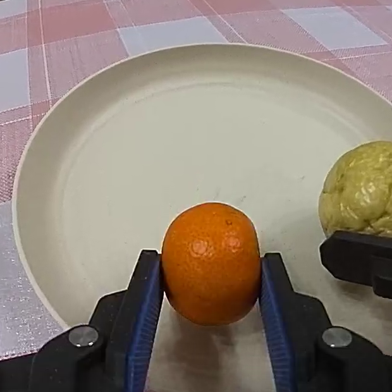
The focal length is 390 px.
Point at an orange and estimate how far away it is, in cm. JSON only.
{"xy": [211, 264], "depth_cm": 10.5}
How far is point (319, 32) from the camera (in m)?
0.311
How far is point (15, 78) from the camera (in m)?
0.237
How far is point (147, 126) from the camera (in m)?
0.202
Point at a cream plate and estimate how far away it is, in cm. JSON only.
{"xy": [158, 120], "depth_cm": 20.6}
